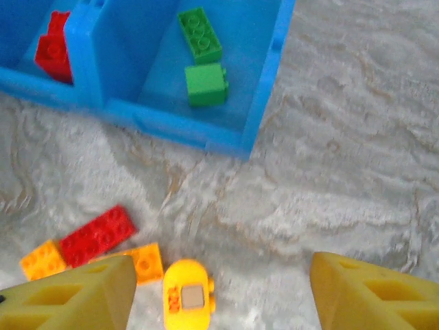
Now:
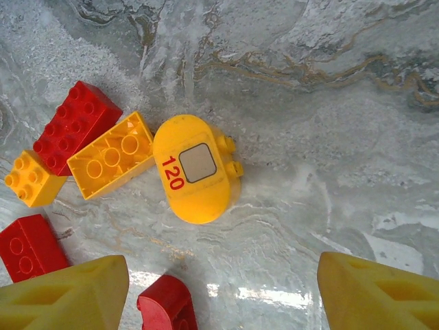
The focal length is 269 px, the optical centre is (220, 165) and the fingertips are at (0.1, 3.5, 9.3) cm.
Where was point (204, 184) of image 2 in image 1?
[192, 313]
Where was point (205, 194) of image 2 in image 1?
[192, 320]
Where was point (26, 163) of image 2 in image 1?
[48, 252]
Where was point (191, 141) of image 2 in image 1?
[192, 281]
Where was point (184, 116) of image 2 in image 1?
[191, 262]
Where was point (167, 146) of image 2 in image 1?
[175, 280]
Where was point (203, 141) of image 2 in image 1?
[200, 283]
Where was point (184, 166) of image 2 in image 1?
[183, 296]
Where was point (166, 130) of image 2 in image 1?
[177, 269]
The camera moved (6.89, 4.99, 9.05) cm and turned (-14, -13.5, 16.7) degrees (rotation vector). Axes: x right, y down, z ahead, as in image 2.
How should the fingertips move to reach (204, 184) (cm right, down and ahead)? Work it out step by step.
In image 1: (192, 313)
Lens distortion: small
Corrected for the turn = (192, 313) rotated by (14, 13.5, -16.7) degrees = (286, 231)
Parallax in x = 286 − 204 = 82 px
Pixels from centre = 286 − 220 = 66 px
Depth = (focal length × move right − pixels from centre × move ahead) ÷ parallax = (269 × 6.89 − 66 × 9.05) ÷ 82 = (1853.41 − 597.3) ÷ 82 = 1256.11 ÷ 82 = 15.3 cm
Right of the camera = (x − centre x) × depth ÷ focal length = (204 − 220) × 15.3 ÷ 269 = -0.9 cm
Down from the camera = (y − centre y) × depth ÷ focal length = (184 − 165) × 15.3 ÷ 269 = 1.1 cm
Offset = (right, down, depth) − fingertips = (-0.9, 1.1, 15.3) − (0.1, 3.5, 9.3) = (-1.0, -2.4, 6.0) cm
Between the fingers? no
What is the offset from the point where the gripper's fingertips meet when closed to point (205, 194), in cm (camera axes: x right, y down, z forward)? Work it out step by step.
In image 1: (192, 320)
Lens distortion: small
Corrected for the turn = (192, 320) rotated by (14, 13.5, -16.7) degrees = (288, 237)
Parallax in x = 288 − 205 = 83 px
Pixels from centre = 288 − 220 = 68 px
Depth = (focal length × move right − pixels from centre × move ahead) ÷ parallax = (269 × 6.89 − 68 × 9.05) ÷ 83 = (1853.41 − 615.4) ÷ 83 = 1238.01 ÷ 83 = 14.9 cm
Right of the camera = (x − centre x) × depth ÷ focal length = (205 − 220) × 14.9 ÷ 269 = -0.8 cm
Down from the camera = (y − centre y) × depth ÷ focal length = (194 − 165) × 14.9 ÷ 269 = 1.6 cm
Offset = (right, down, depth) − fingertips = (-0.8, 1.6, 14.9) − (0.1, 3.5, 9.3) = (-0.9, -1.9, 5.6) cm
Between the fingers? no
